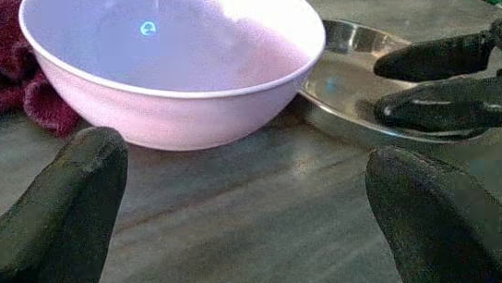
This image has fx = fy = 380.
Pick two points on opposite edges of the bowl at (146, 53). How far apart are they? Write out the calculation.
True size ≈ 12.8 cm
Edge pixels: (35, 53), (321, 53)
Apparent size = 321 - 35 = 286 px
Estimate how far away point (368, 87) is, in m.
0.29
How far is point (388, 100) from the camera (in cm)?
22.3
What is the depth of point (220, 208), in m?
0.18
